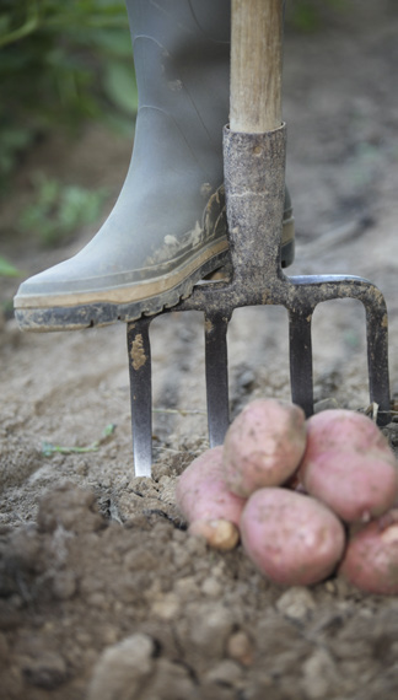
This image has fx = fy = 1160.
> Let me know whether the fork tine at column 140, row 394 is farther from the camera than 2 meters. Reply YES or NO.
NO
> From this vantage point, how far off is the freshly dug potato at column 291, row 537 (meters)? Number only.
0.78
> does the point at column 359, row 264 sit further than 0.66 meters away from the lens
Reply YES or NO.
YES
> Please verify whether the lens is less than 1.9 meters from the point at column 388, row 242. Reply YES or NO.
YES
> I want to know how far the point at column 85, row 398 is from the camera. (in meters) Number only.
1.18
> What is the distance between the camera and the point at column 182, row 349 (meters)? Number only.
1.27
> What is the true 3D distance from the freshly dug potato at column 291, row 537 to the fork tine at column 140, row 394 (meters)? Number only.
0.26
